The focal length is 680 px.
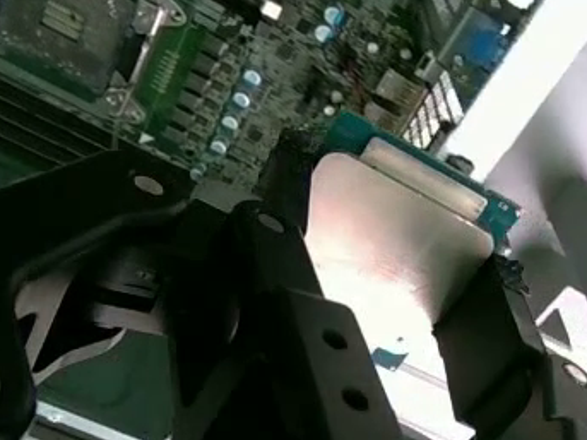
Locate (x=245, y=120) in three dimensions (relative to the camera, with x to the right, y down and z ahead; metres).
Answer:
(-0.024, -0.050, 0.356)

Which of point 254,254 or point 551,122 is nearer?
point 254,254

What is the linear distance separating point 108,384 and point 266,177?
183mm

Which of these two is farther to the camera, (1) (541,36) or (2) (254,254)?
(1) (541,36)

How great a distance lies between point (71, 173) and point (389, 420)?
58mm

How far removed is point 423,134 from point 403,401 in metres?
0.240

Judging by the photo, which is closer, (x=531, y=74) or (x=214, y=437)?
(x=214, y=437)

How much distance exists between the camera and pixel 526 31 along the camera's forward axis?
178 mm

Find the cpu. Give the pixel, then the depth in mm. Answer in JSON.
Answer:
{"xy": [396, 221], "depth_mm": 141}

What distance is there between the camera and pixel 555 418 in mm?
98

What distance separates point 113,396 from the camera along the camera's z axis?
0.913ft

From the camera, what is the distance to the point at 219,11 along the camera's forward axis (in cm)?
33.2

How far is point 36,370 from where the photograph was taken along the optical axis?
0.095 metres

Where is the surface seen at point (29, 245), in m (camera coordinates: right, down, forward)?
(-0.032, 0.003, 0.085)

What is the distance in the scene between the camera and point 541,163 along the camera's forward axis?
1.205ft

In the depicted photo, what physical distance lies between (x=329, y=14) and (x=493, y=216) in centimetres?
20.3

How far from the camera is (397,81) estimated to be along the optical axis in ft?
1.059

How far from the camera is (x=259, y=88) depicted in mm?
347
